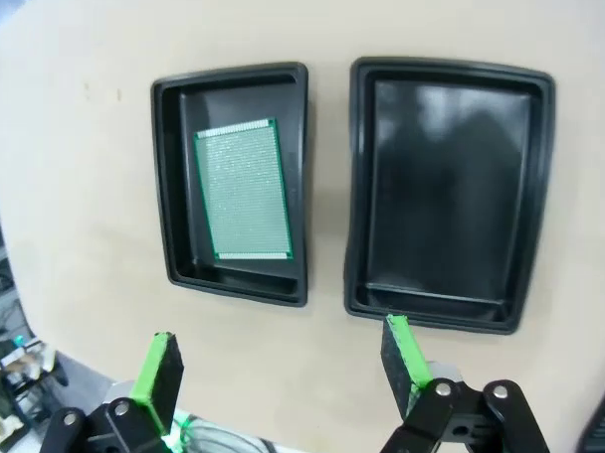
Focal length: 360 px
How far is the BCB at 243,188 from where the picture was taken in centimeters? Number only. 31
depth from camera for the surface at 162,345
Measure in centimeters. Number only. 12
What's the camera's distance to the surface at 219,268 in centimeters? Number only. 34
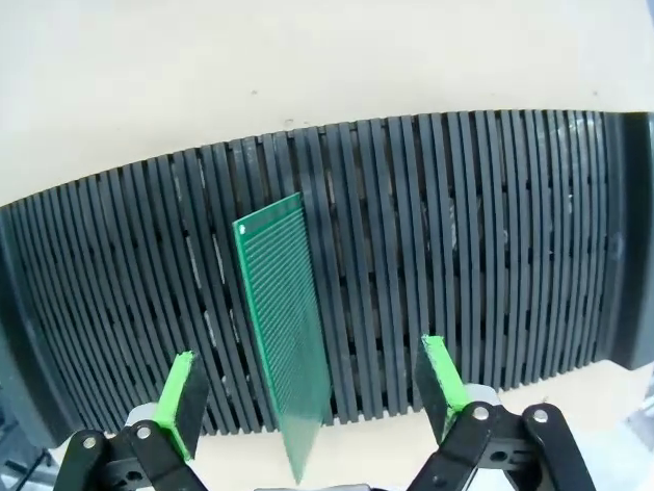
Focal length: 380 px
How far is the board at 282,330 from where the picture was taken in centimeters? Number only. 15
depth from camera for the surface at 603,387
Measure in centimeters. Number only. 25
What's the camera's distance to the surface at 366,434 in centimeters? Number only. 25
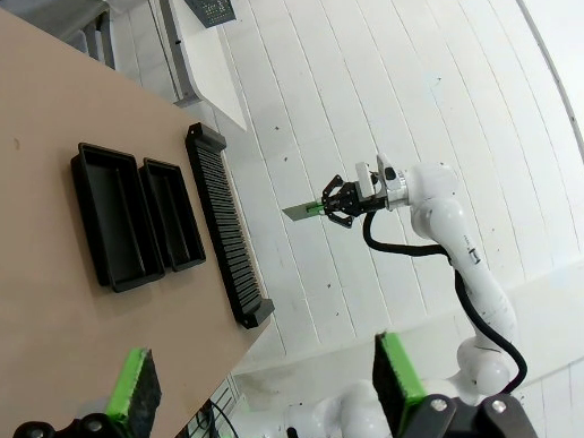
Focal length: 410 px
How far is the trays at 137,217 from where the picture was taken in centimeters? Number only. 58
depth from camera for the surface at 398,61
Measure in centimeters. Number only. 204
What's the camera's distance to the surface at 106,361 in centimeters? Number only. 42
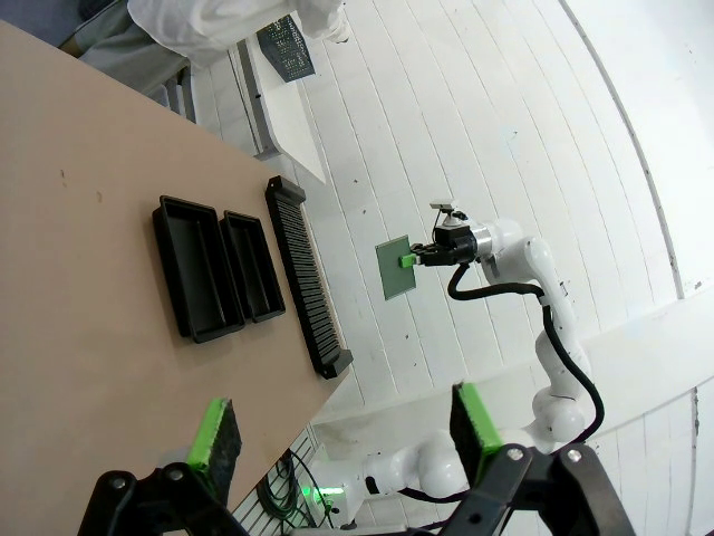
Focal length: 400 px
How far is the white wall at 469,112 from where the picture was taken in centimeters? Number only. 203
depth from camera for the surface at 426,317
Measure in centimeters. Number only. 203
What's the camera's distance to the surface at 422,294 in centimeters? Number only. 204
